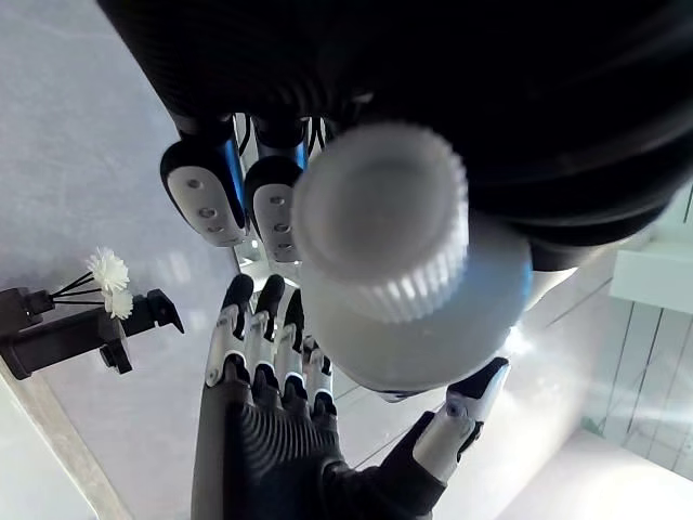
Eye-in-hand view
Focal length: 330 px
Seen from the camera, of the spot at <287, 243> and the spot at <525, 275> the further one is the spot at <287, 243>.
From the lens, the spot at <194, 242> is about 47.8 centimeters away.
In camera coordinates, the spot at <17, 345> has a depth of 31.9 centimeters.
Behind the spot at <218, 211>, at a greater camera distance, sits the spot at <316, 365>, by 9.3 centimeters.
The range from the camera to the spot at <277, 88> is 6.4 centimeters.
